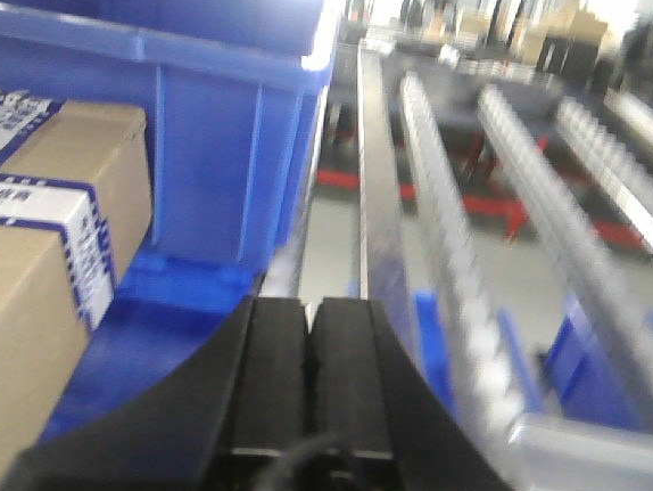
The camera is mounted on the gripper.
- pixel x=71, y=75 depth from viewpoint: 347 mm
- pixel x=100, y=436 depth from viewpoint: 66 mm
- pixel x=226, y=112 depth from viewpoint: 360 mm
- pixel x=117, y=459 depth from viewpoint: 62 mm
